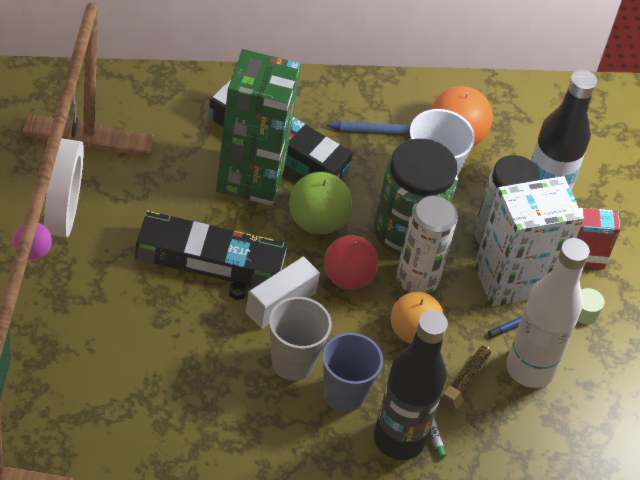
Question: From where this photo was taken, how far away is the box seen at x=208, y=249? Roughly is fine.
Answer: 2.2 meters

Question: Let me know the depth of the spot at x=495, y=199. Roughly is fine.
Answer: 2.1 meters

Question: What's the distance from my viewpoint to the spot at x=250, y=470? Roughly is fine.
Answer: 2.0 meters

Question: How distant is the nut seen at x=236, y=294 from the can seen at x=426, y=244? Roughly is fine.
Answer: 0.2 meters

